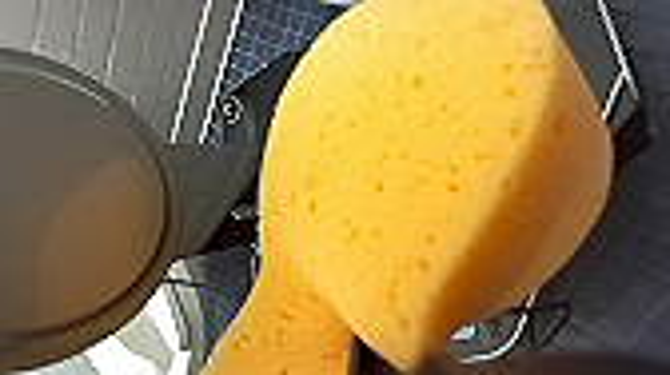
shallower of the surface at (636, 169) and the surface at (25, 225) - The surface at (25, 225).
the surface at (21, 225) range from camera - 135 millimetres.
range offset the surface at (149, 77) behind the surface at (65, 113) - 989 millimetres.
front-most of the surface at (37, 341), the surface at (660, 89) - The surface at (37, 341).
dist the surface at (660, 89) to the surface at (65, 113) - 782 millimetres.
